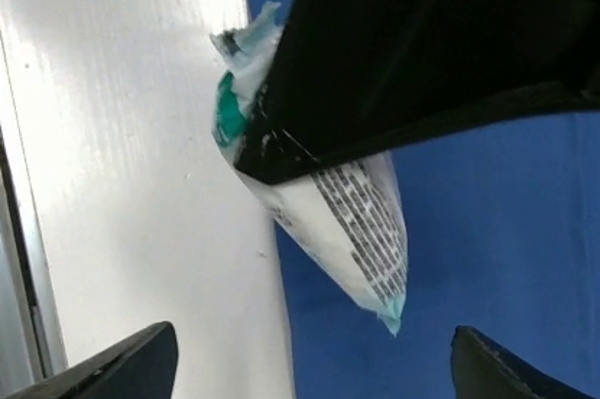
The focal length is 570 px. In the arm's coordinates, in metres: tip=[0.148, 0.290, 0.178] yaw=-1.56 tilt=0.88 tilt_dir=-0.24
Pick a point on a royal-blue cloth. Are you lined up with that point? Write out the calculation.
Royal-blue cloth: at (584, 237)
Where the gripper would land if lowered vertically: (234, 291)
Offset right in the picture ≈ 0.232 m
Offset up in the picture ≈ 0.032 m
Picture right, in the arm's axes = (cos(yaw), sin(yaw)) = (cos(-1.56), sin(-1.56)) = (0.011, -1.000)
Picture up, in the arm's axes = (-sin(yaw), cos(yaw)) = (1.000, 0.011)
Move = offset right × picture right + offset up × picture up = 0.232 × (0.011, -1.000) + 0.032 × (1.000, 0.011) = (0.035, -0.232) m
Target = tip + move = (0.148, 0.290) + (0.035, -0.232) = (0.183, 0.058) m
Distance to move = √(0.035² + (-0.232)²) = 0.235 m
Lined up (within 0.02 m)? 0.235 ≥ 0.02, so no
